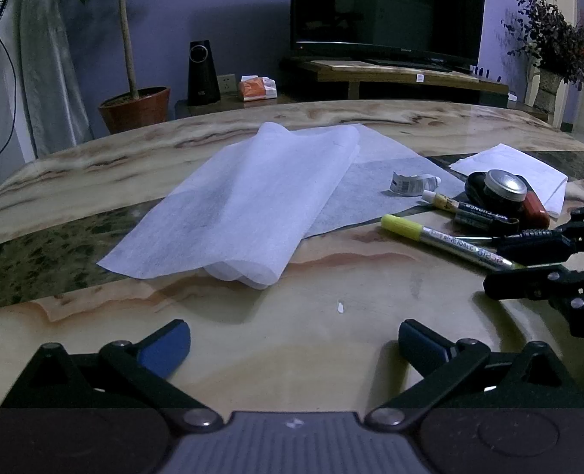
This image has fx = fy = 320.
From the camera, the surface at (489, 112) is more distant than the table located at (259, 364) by 47.7 cm.
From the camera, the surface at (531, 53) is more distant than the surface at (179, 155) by 126.3 cm.
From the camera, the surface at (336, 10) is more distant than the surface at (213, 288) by 82.1 cm.
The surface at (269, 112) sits 49.7 cm from the camera.
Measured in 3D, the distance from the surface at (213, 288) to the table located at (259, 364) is 6.0 cm.
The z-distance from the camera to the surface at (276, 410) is 12.4 cm.
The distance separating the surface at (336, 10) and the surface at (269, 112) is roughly 87.3 cm.
